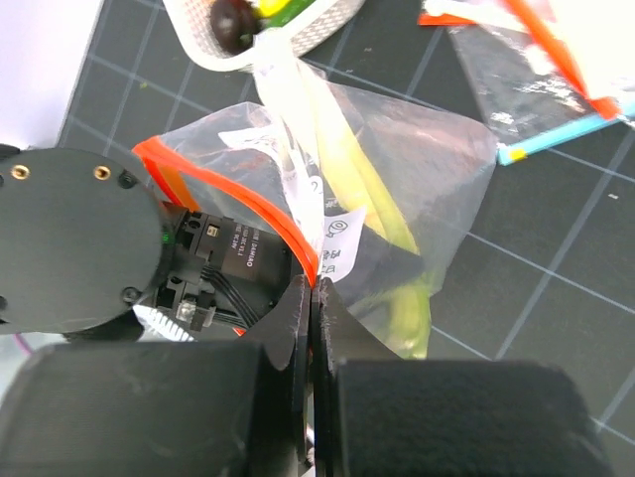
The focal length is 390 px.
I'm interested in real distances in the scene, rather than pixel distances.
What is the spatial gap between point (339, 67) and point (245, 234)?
0.34 metres

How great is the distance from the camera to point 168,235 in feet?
0.44

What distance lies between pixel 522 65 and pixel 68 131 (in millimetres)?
680

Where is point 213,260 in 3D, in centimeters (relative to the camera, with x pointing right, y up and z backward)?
(-5.1, -1.1, -18.9)

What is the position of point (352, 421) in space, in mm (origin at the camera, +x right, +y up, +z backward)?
(3, -15, -31)

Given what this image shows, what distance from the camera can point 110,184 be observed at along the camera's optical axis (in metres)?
0.12

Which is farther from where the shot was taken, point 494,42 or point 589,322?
point 494,42

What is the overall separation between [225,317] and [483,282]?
0.30m

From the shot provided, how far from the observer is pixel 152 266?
119 mm

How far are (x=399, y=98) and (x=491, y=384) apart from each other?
0.44 meters

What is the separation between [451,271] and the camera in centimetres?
41.7

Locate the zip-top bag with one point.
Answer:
(417, 179)

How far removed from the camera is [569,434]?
0.099 feet

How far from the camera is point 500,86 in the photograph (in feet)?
1.29

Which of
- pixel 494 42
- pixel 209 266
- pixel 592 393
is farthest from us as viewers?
pixel 494 42

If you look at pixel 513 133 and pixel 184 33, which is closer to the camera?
pixel 513 133

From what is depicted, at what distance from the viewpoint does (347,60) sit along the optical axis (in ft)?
1.51

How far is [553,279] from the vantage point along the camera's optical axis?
0.38 m
